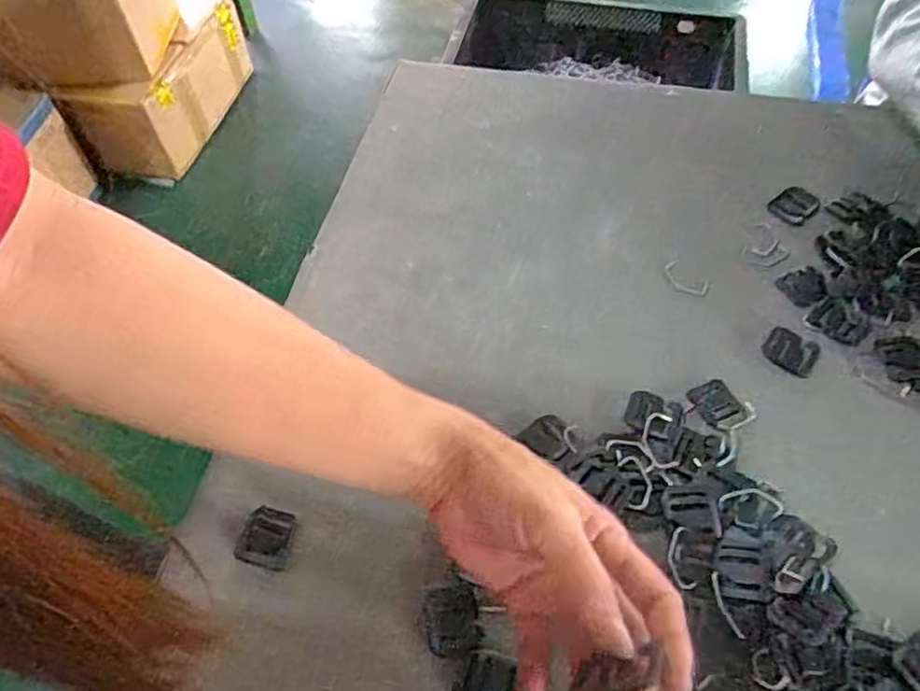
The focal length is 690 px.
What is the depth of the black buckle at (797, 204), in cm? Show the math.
Endpoints: (777, 194), (811, 217)
Actual size ~ 3.3 cm
Size in pixels = sqrt((811 - 777)**2 + (217 - 194)**2) = 41 px
Distance from the camera = focal length * actual size / size in pixels = 690 * 3.3 / 41 = 55.5 cm
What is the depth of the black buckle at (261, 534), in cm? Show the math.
Endpoints: (275, 508), (257, 566)
Actual size ~ 3.7 cm
Size in pixels = sqrt((275 - 257)**2 + (566 - 508)**2) = 61 px
Distance from the camera = focal length * actual size / size in pixels = 690 * 3.7 / 61 = 41.9 cm
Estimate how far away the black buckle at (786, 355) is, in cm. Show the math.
Endpoints: (764, 339), (815, 363)
Actual size ~ 3.9 cm
Size in pixels = sqrt((815 - 764)**2 + (363 - 339)**2) = 56 px
Distance from the camera = focal length * actual size / size in pixels = 690 * 3.9 / 56 = 48.1 cm
